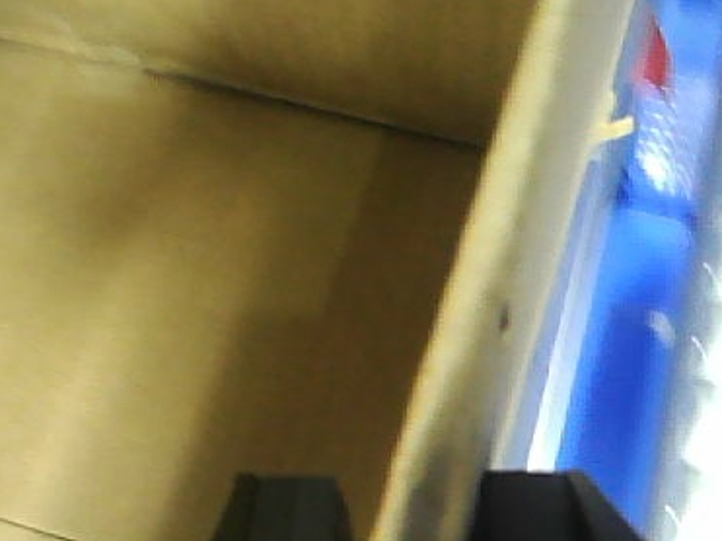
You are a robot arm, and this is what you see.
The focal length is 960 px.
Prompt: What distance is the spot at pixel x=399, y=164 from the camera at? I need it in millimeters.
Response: Close to 317 mm.

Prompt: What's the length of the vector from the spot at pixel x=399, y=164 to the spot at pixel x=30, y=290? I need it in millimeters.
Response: Roughly 124 mm in a straight line.

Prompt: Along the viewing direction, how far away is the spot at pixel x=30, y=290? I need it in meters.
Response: It's 0.308 m away.

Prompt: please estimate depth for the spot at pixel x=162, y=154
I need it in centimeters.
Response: About 32.2 cm.

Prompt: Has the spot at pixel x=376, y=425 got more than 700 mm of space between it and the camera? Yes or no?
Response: No

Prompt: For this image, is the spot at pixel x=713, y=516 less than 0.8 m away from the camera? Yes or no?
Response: Yes

